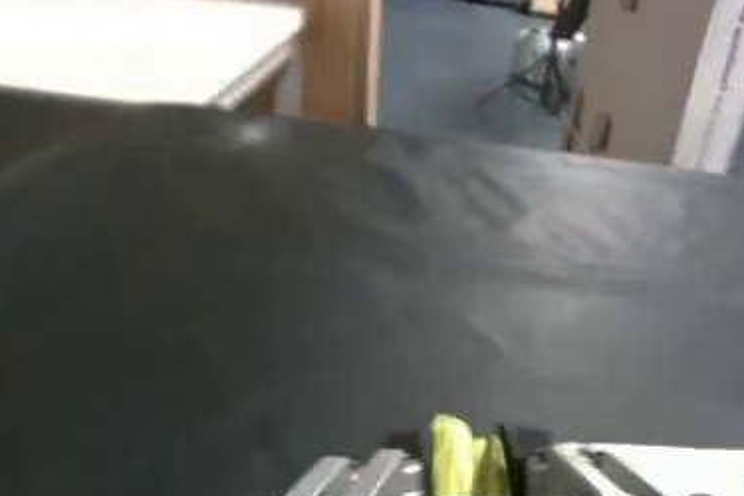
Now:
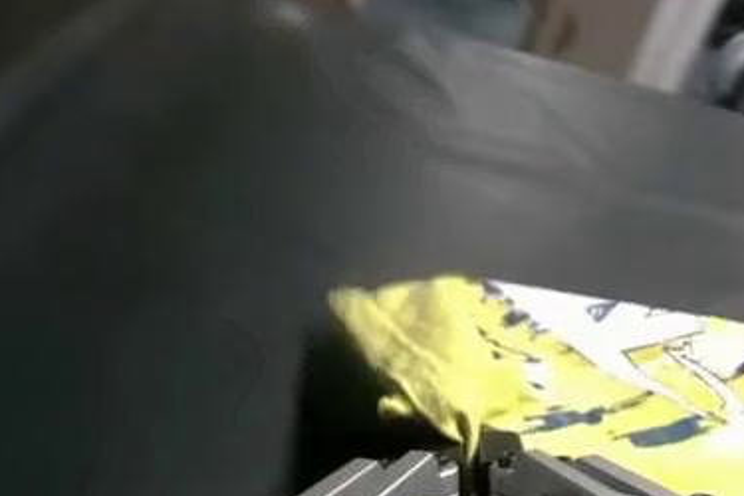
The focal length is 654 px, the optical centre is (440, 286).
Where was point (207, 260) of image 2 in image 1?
[54, 420]
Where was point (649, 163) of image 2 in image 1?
[664, 249]
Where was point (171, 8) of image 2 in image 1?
[121, 142]
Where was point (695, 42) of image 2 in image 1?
[737, 125]
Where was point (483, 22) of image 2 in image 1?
[528, 137]
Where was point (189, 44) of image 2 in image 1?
[128, 175]
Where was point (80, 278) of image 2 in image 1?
out of view
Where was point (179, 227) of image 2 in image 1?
[34, 379]
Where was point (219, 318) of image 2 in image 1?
out of view
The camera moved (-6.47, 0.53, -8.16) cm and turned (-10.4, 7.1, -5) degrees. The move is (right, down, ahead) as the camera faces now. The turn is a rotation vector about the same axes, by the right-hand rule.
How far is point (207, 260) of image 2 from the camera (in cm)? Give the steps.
Match in image 1: (54, 420)
Lens distortion: small
Corrected for the turn = (54, 420) rotated by (10.4, -7.1, 5) degrees = (-63, 266)
Disparity in x = -63 - 207 = -270 px
Pixels from centre = -63 - 440 = -503 px
Depth = (focal length · move right - pixels from centre · move ahead) / disparity = (654 · (-6.47) - (-503) · (-8.16)) / (-270) = (-4231.38 - 4104.48) / (-270) = -8335.86 / (-270) = 30.9 cm
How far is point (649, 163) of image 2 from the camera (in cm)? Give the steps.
Match in image 1: (664, 249)
Lens distortion: small
Corrected for the turn = (664, 249) rotated by (10.4, -7.1, 5) degrees = (588, 147)
Disparity in x = 588 - 649 = -61 px
Pixels from centre = 588 - 440 = 148 px
Depth = (focal length · move right - pixels from centre · move ahead) / disparity = (654 · (-6.47) - 148 · (-8.16)) / (-61) = (-4231.38 - (-1207.68)) / (-61) = -3023.7 / (-61) = 49.6 cm
